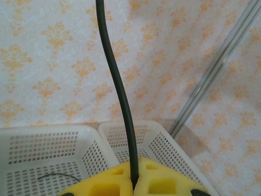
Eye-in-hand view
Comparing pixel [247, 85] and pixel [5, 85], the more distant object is pixel [247, 85].
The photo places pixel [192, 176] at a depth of 568 millimeters.
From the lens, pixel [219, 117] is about 694 millimeters away.
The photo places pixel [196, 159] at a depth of 767 millimeters.
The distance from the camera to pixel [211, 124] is 717 millimeters.
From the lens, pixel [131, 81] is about 548 millimeters away.
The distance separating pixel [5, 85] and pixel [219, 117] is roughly 679 millimeters.
